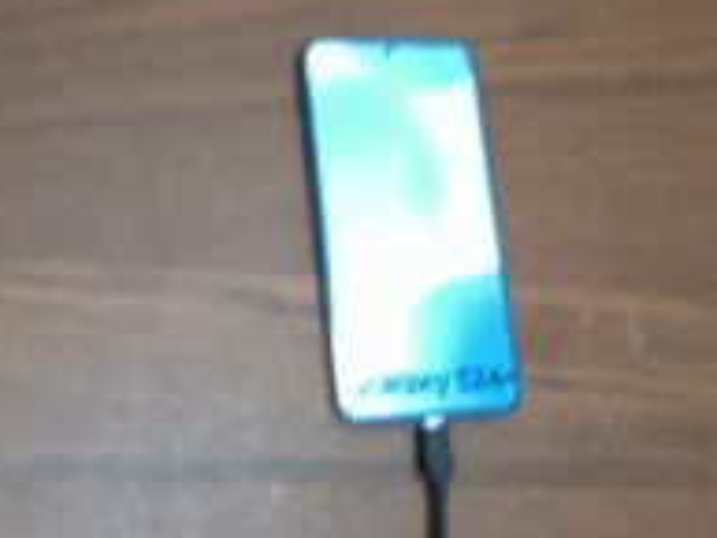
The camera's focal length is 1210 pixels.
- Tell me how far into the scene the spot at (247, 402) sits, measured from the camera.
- 451 mm.
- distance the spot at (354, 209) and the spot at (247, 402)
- 89 mm.
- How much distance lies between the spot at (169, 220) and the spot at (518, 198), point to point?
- 149 mm.
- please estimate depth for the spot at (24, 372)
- 428 mm.
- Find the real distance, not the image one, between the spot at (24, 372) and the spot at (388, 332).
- 139 mm.
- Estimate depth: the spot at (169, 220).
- 463 mm.
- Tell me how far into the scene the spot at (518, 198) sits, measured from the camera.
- 514 mm.
